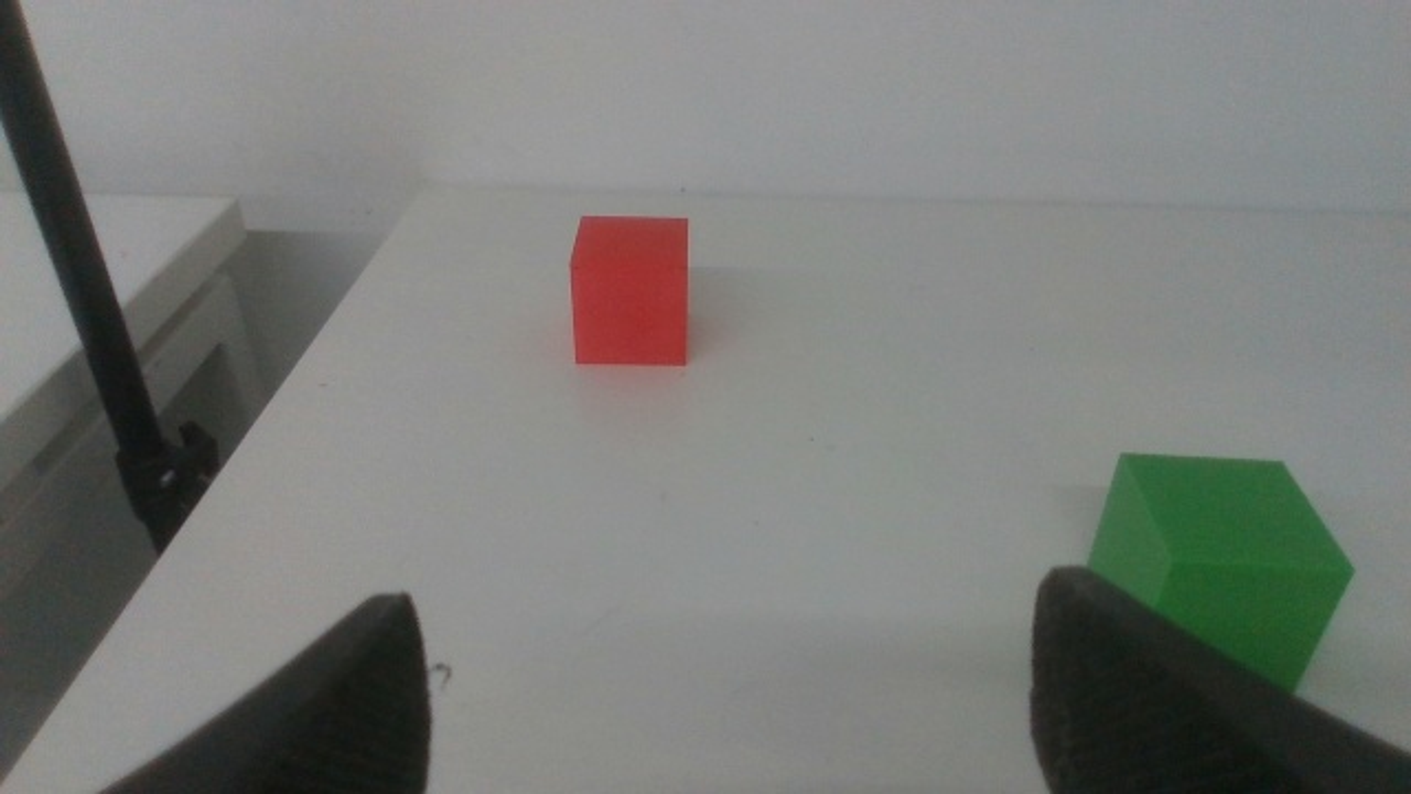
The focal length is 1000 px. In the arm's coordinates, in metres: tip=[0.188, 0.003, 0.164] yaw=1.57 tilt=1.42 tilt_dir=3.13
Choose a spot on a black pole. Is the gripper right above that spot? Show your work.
Black pole: at (91, 287)
Where the gripper would land: below the image
Gap right in the image: about -0.254 m
Gap up in the image: about 0.298 m
Image right, in the arm's axes = (cos(yaw), sin(yaw)) = (cos(1.57), sin(1.57)) = (0.001, 1.000)
Image up, in the arm's axes = (-sin(yaw), cos(yaw)) = (-1.000, 0.001)
Move = gap right * image right + gap up * image up = -0.254 * (0.001, 1.000) + 0.298 * (-1.000, 0.001) = (-0.298, -0.254) m
Target = tip + move = (0.188, 0.003) + (-0.298, -0.254) = (-0.110, -0.251) m
Distance to move = sqrt((-0.298)^2 + (-0.254)^2) = 0.392 m
Lined up (within 0.02 m)? 0.392 >= 0.02, so no
